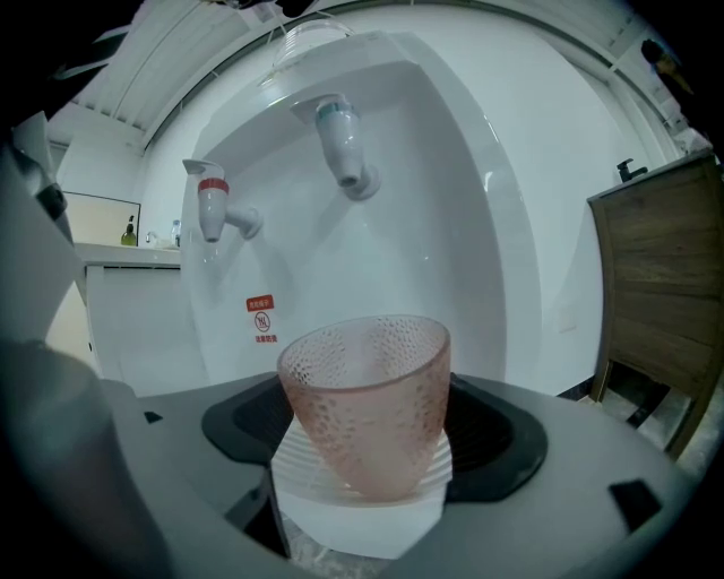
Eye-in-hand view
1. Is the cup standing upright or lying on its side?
The cup is standing upright.
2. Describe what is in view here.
A gripper is at a white water dispenser with two taps, and a translucent, textured cup is between its jaws. A small warning label is on the front of the dispenser. In the background there is a counter with bottles on the left and a wooden cabinet on the right.
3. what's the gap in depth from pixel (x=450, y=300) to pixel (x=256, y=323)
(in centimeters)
3.9 cm
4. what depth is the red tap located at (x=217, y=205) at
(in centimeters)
9.6 cm
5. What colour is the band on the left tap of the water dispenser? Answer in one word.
Red
